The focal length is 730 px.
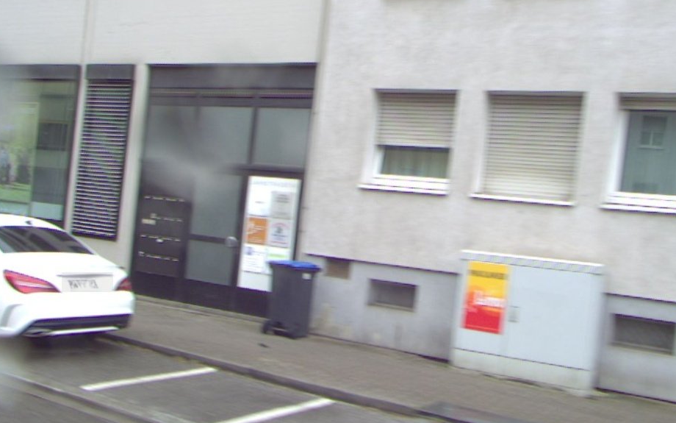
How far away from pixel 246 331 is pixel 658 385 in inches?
222

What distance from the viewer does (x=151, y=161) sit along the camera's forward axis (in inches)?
508

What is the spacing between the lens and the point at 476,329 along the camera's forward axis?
9067mm

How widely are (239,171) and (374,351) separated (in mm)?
3926

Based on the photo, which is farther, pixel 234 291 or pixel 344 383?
pixel 234 291

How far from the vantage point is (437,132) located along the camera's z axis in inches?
413

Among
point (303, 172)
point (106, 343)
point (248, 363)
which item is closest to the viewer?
point (248, 363)

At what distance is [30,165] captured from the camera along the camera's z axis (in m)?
14.6

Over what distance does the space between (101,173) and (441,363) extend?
776cm

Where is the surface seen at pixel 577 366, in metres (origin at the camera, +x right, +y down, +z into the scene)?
(2.85, 1.78, 8.50)

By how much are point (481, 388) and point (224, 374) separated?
289cm

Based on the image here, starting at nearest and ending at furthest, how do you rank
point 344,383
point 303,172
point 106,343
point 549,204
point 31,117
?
1. point 344,383
2. point 106,343
3. point 549,204
4. point 303,172
5. point 31,117

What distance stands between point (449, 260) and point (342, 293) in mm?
1747

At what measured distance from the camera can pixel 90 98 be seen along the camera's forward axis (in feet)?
44.8

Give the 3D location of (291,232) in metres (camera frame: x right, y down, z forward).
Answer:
(-0.73, 0.32, 11.44)

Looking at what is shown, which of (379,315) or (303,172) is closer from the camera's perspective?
(379,315)

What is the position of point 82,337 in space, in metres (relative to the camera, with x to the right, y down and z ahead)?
(-3.08, 1.46, 8.70)

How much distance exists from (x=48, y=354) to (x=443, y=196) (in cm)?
541

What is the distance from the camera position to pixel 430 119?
1053cm

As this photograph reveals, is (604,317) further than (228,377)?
Yes

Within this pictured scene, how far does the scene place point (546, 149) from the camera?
971cm

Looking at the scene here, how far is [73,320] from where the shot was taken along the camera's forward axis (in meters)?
7.55

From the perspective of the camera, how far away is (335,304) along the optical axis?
10726mm
